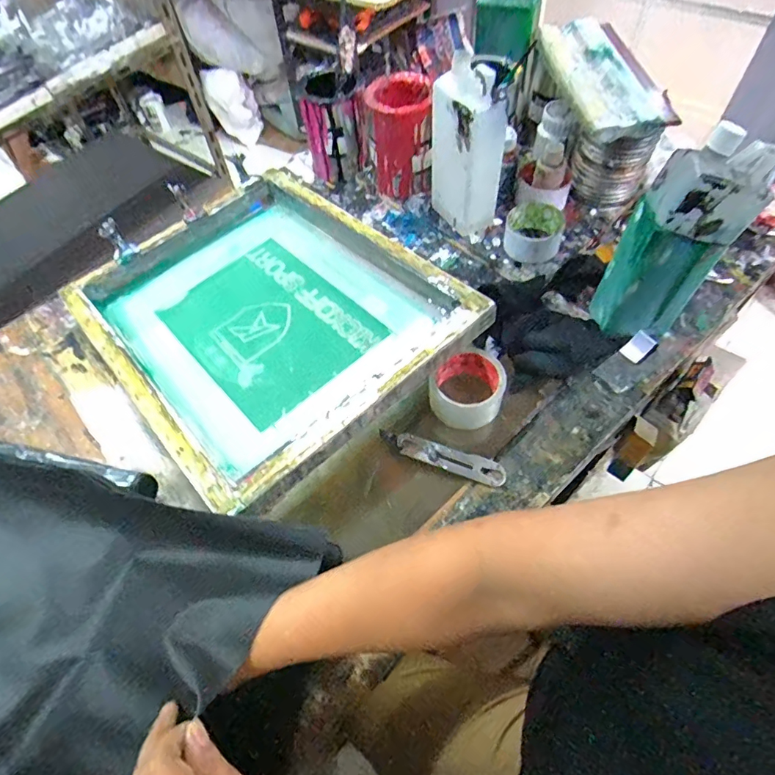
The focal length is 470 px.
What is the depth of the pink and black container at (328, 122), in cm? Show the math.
Edges: (322, 71), (344, 183)
Physical size ≈ 19.6 cm
Size in the image = √((344 − 322)² + (183 − 71)²) = 114 px
Depth = focal length × physical size ÷ size in the image = 470 × 19.6 ÷ 114 = 80.8 cm
